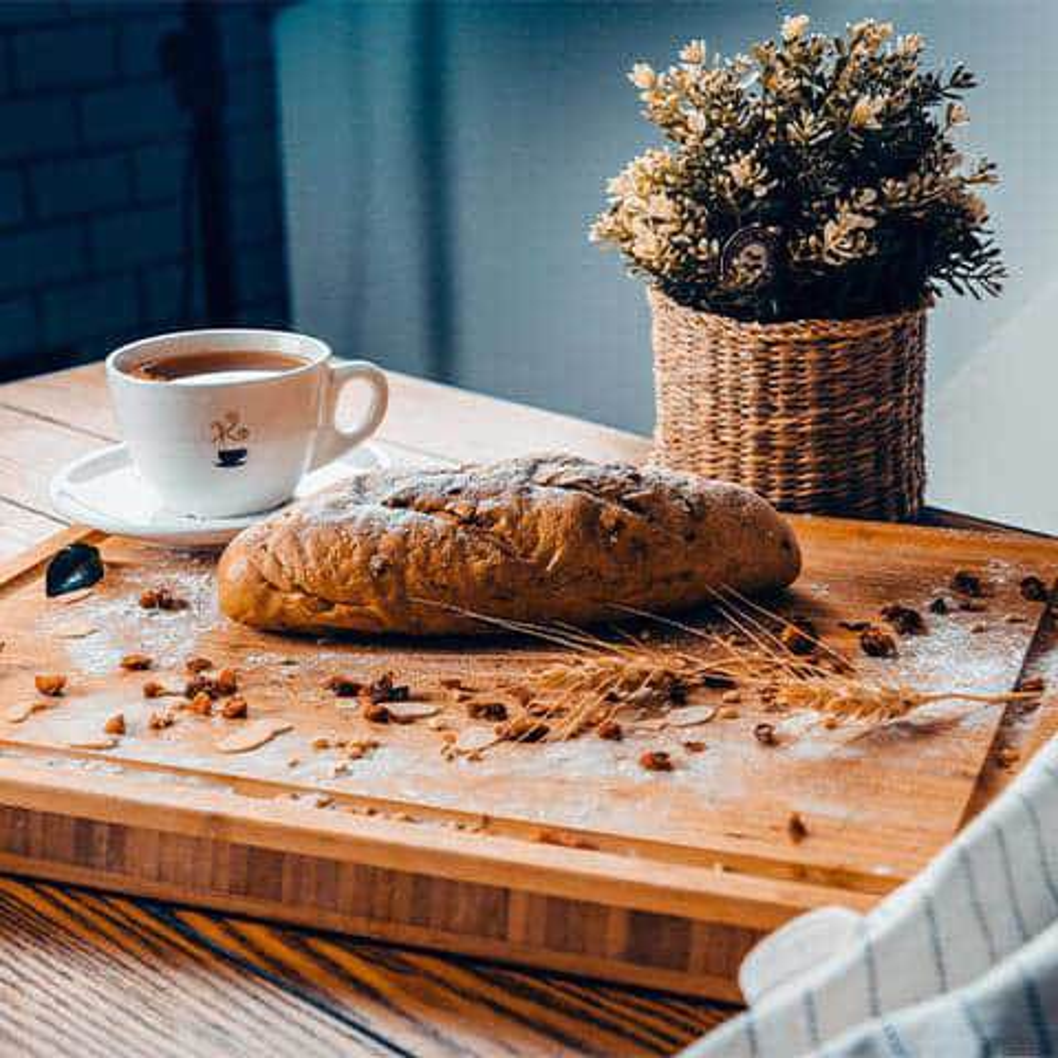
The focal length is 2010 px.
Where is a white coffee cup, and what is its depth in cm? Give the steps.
Location: (236, 417)
Opposite edges: (120, 426), (386, 402)
Size in the image = sqrt((386 - 120)^2 + (426 - 402)^2) = 267 px
True size: about 11.2 cm
Distance = focal length * true size / size in the image = 2010 * 11.2 / 267 = 84.3 cm
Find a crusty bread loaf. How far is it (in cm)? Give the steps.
Location: (501, 549)
Opposite edges: (219, 571), (792, 532)
Size in the image = sqrt((792 - 219)^2 + (571 - 532)^2) = 574 px
True size: about 21.7 cm
Distance = focal length * true size / size in the image = 2010 * 21.7 / 574 = 76.0 cm
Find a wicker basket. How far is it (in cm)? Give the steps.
Location: (796, 406)
Opposite edges: (655, 371), (922, 439)
Size in the image = sqrt((922 - 655)^2 + (439 - 371)^2) = 276 px
True size: about 11.9 cm
Distance = focal length * true size / size in the image = 2010 * 11.9 / 276 = 86.7 cm
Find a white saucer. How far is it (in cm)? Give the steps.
Location: (150, 521)
Opposite edges: (54, 503), (389, 463)
Size in the image = sqrt((389 - 54)^2 + (503 - 463)^2) = 337 px
True size: about 14.6 cm
Distance = focal length * true size / size in the image = 2010 * 14.6 / 337 = 87.1 cm
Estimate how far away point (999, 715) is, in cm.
70.1
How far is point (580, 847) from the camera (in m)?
0.643
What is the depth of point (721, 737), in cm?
69.2
